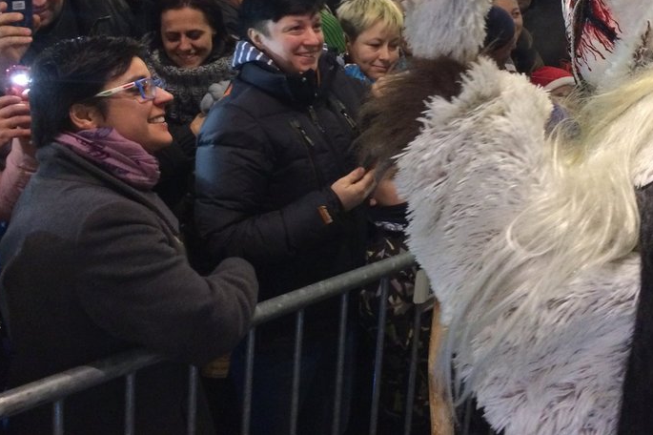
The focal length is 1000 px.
Next: overall length of the eyeglasses. Give it in meters.
Answer: 0.14 meters
